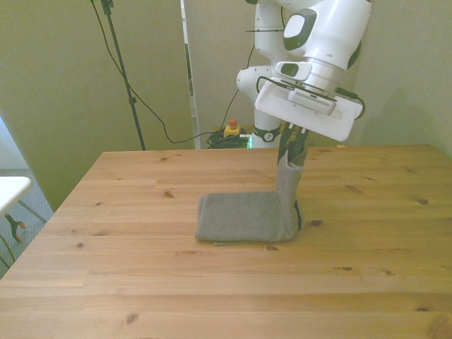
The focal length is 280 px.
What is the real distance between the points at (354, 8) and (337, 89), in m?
0.135
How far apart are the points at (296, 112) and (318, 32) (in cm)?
15.0
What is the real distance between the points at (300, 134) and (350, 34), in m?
0.198
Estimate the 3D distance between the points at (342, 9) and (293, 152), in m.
0.273
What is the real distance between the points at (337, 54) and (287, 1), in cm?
30.0
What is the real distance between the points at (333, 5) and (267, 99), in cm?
19.7
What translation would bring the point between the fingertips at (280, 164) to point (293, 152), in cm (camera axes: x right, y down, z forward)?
2.2, -2.5, -2.4
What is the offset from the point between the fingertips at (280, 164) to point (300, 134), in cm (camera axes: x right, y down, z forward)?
3.4, -6.3, -3.8
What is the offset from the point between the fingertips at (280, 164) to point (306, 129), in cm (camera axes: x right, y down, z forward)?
4.6, -7.3, -4.4
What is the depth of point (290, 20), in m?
0.582
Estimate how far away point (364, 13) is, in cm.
47.9
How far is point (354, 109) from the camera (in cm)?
54.2
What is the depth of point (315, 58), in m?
0.513
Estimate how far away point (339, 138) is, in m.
0.563
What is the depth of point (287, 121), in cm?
58.0
